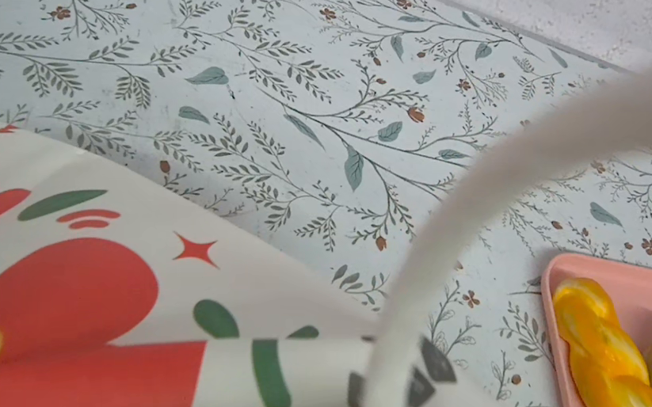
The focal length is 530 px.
Compute the depth of the surface at <118, 137> in camera coordinates.
A. 37 centimeters
B. 56 centimeters
A
Say which is nearer to the lens: the surface at <405, 22> or the surface at <55, 178>.
A. the surface at <405, 22>
B. the surface at <55, 178>
B
Figure out whether the surface at <233, 3> or the surface at <521, 336> is nearer the camera.
A. the surface at <521, 336>
B. the surface at <233, 3>
A
Depth estimate for the surface at <251, 142>, please.
A. 27 centimeters
B. 19 centimeters
C. 13 centimeters
D. 39 centimeters
D
